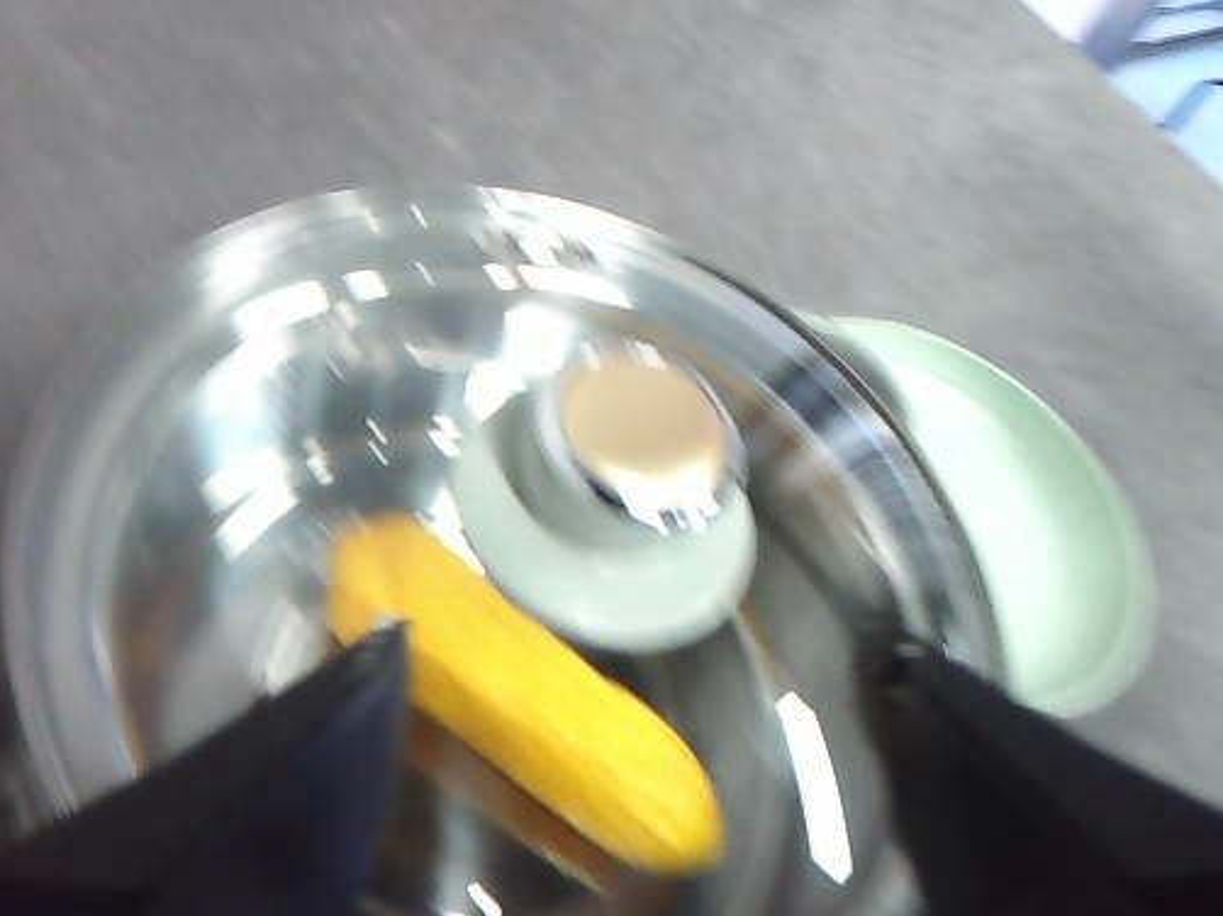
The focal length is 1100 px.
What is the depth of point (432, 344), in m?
0.33
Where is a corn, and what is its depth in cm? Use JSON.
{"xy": [534, 697], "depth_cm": 22.5}
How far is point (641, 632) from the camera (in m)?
0.23
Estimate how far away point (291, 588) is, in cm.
30.1
